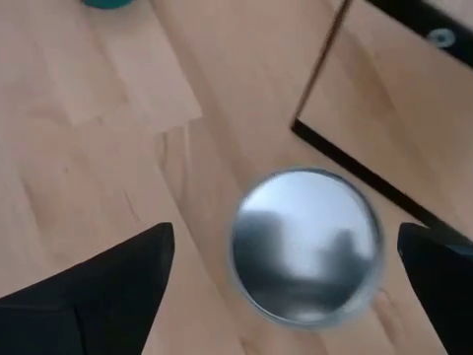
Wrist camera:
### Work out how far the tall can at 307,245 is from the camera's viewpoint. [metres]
0.132

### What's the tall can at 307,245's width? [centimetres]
6.4

